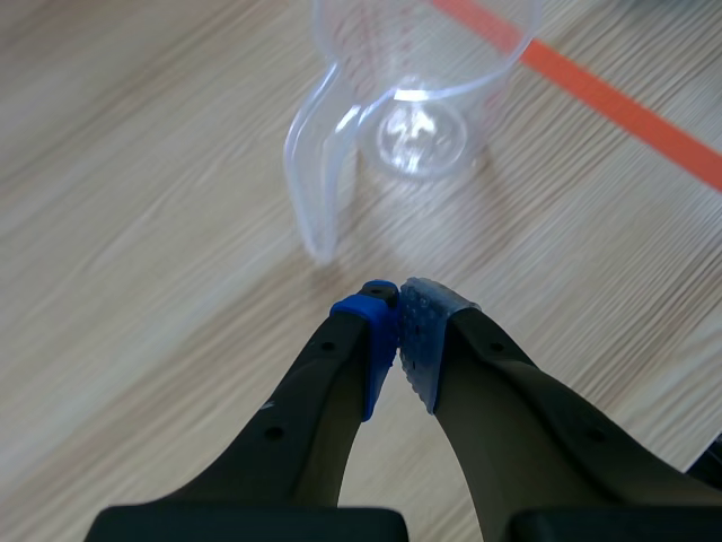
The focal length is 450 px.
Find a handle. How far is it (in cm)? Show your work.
Pixel: (324, 127)
Endpoints: (284, 155), (341, 166)
Size in pixels = sqrt((341 - 284)^2 + (166 - 155)^2) = 58 px
Real size ≈ 3.6 cm
Depth = focal length * real size / size in pixels = 450 * 3.6 / 58 = 27.9 cm
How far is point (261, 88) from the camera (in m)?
0.292
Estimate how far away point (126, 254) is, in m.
0.260
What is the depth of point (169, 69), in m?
0.309
